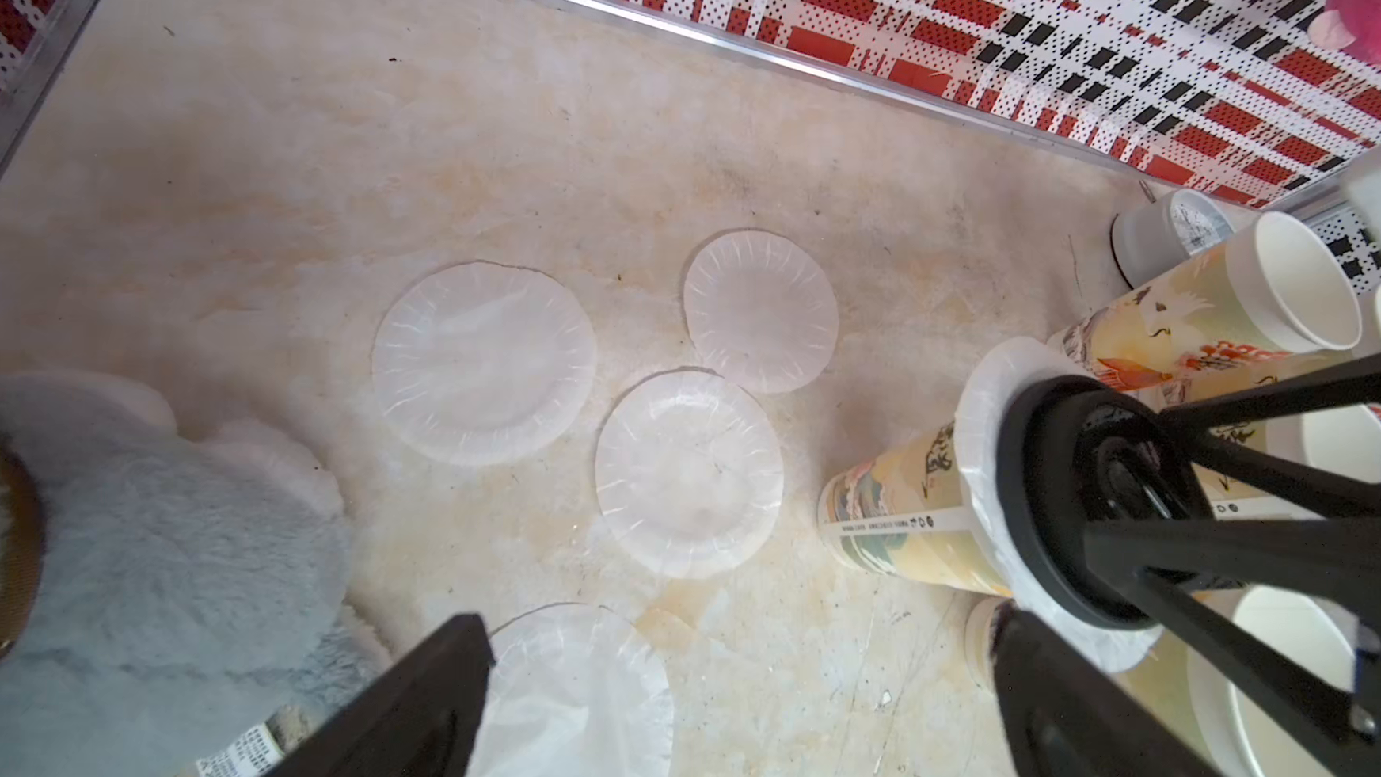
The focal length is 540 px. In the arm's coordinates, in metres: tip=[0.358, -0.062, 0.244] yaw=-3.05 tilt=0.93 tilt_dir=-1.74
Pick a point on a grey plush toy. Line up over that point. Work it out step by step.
Grey plush toy: at (184, 629)
Spot straight below the gripper: (603, 606)
Error right in the image ≈ -0.143 m
Error up in the image ≈ -0.003 m
Image right, in the arm's axes = (cos(yaw), sin(yaw)) = (cos(-3.05), sin(-3.05)) = (-0.996, -0.091)
Image up, in the arm's axes = (-sin(yaw), cos(yaw)) = (0.091, -0.996)
Move = error right * image right + error up * image up = -0.143 * (-0.996, -0.091) + (-0.003) * (0.091, -0.996) = (0.142, 0.016) m
Target = tip + move = (0.358, -0.062) + (0.142, 0.016) = (0.500, -0.046) m
Length of the move = sqrt(0.142^2 + 0.016^2) = 0.143 m
Lined up before the move (within 0.02 m)? 0.143 >= 0.02, so no
